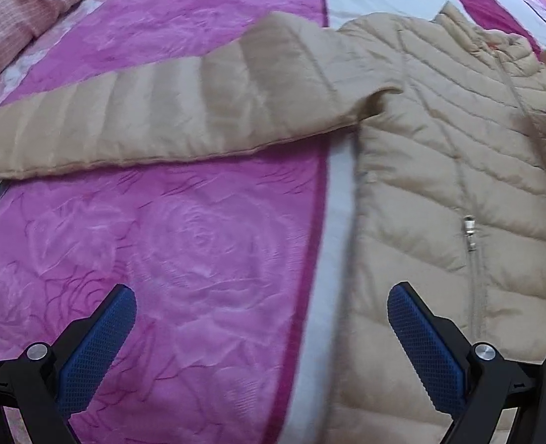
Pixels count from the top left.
> How far is the surface at (261, 390) from me, looking through this camera?
about 14.0 cm
> As seen in the photo, which lies farther from the camera: the surface at (229, 298) or the surface at (359, 110)?
the surface at (359, 110)
> Of the two, the surface at (139, 303) and the surface at (254, 174), which one is farther back?
the surface at (254, 174)
> depth from camera for the surface at (347, 100)
about 20.0 cm
